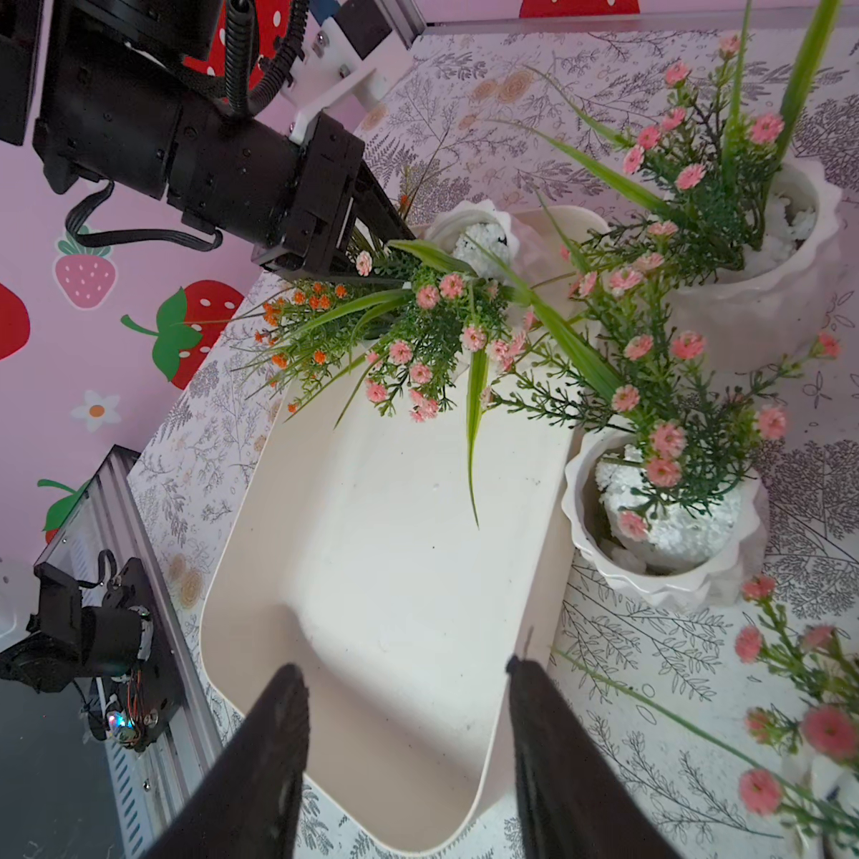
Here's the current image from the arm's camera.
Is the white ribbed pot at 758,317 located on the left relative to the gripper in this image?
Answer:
No.
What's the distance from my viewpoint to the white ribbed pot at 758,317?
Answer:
9.8 inches.
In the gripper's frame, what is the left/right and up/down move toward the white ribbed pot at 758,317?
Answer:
7.1 inches right / 0.9 inches up.
